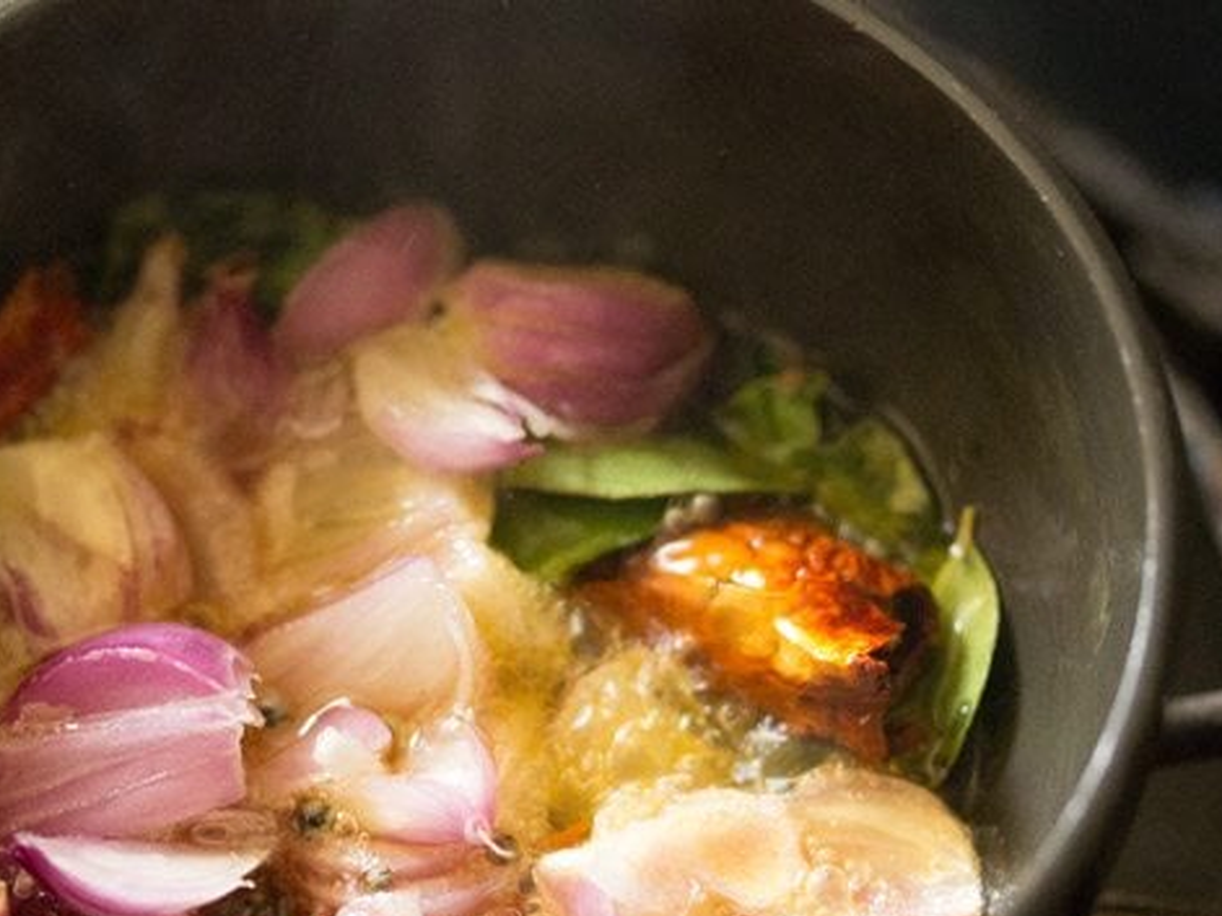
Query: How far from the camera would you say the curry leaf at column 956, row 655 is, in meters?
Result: 0.274 m.
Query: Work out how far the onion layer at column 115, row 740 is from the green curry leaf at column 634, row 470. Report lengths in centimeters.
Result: 5.5 cm.
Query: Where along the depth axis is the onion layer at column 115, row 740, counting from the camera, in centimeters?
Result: 25.8 cm.
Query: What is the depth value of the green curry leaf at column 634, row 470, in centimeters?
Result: 28.4 cm.
